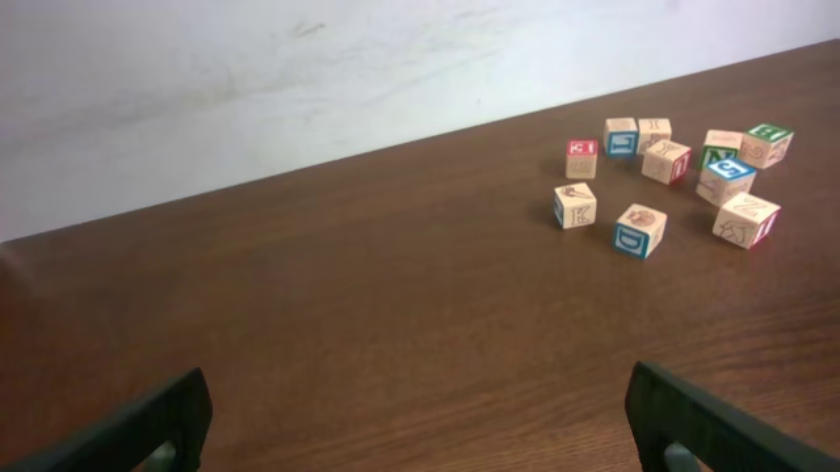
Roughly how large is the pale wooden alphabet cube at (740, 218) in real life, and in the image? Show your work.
True span ≈ 4.3 cm
Endpoints: (719, 210), (769, 230)
Span in pixels = √((769 − 719)² + (230 − 210)²) = 54 px
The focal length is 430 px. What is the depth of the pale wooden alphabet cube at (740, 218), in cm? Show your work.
Distance = focal length × true span ÷ span in pixels = 430 × 4.3 ÷ 54 = 34.2 cm
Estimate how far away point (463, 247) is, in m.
0.420
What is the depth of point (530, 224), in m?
0.425
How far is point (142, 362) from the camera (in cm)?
38.5
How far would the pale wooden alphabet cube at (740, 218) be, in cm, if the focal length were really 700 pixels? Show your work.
Distance = focal length × true span ÷ span in pixels = 700 × 4.3 ÷ 54 = 55.7 cm
